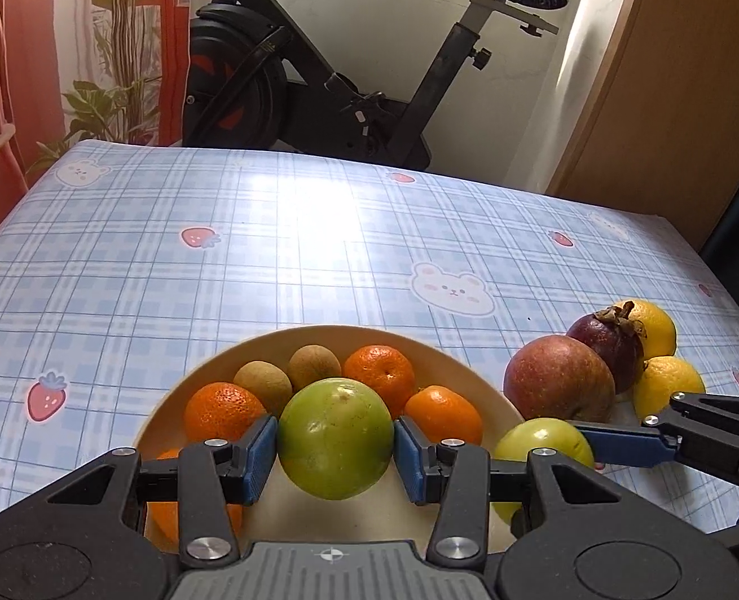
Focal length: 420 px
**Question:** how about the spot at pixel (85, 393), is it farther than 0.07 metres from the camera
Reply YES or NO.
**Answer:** YES.

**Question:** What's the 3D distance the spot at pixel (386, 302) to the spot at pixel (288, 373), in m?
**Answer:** Around 0.103 metres.

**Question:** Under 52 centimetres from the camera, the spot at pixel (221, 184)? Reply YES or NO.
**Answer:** YES.

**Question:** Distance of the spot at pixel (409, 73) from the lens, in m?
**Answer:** Around 1.125 metres.

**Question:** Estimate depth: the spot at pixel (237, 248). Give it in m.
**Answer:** Around 0.286 metres.

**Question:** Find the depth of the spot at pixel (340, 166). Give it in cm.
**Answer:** Around 41.5 centimetres.

